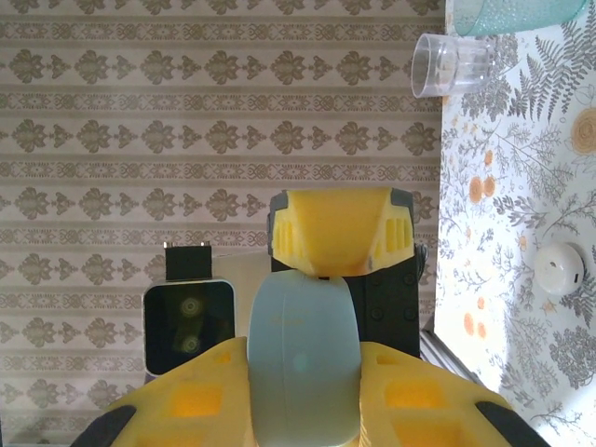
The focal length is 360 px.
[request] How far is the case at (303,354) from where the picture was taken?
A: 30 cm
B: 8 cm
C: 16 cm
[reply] B
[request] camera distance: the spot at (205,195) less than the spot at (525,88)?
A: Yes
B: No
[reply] B
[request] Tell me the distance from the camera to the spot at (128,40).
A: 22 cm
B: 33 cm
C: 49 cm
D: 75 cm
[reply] D
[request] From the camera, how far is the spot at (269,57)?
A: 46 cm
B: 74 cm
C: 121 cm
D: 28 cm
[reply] B
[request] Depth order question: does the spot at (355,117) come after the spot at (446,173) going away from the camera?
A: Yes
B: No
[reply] A
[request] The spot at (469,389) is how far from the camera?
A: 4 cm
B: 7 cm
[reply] B
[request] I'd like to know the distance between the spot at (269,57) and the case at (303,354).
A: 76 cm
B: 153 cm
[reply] A
